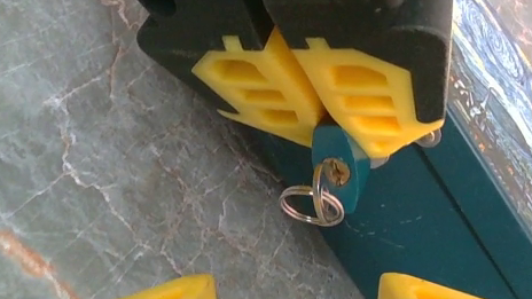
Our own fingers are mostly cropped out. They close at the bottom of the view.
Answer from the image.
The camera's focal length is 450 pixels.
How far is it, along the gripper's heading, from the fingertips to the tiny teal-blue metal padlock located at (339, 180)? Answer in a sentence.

I'd say 1.2 in.

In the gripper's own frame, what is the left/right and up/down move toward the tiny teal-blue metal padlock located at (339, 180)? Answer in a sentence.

I'd say 0.4 in to the right and 0.4 in up.

